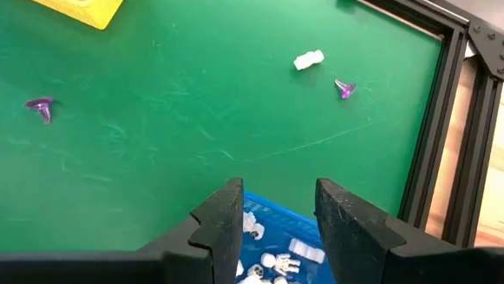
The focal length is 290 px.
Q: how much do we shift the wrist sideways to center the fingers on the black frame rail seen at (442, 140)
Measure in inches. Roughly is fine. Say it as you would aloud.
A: right by seven inches
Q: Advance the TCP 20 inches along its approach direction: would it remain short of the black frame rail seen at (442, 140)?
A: no
